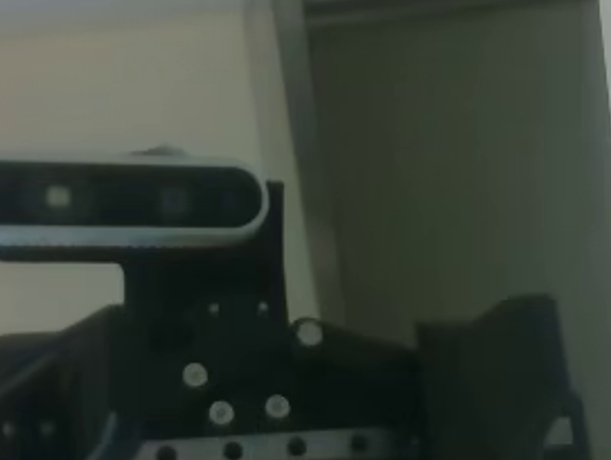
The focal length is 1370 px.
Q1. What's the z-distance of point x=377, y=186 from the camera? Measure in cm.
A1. 153.9cm.

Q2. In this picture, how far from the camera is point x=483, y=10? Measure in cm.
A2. 150.7cm.

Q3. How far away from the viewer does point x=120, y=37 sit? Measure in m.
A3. 1.554m.

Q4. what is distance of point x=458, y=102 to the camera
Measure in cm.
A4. 153.2cm.

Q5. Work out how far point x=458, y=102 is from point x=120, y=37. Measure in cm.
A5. 38.2cm.

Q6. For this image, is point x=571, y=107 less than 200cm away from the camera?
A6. Yes.

